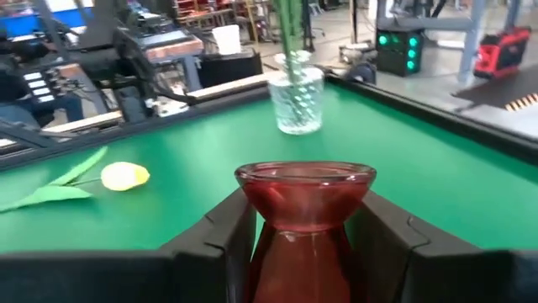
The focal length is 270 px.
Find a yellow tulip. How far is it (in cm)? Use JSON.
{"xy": [123, 175], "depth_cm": 30.9}
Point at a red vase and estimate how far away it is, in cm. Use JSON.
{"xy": [305, 194], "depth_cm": 7.2}
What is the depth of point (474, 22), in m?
2.620
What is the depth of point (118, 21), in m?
0.416
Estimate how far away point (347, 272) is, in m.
0.080
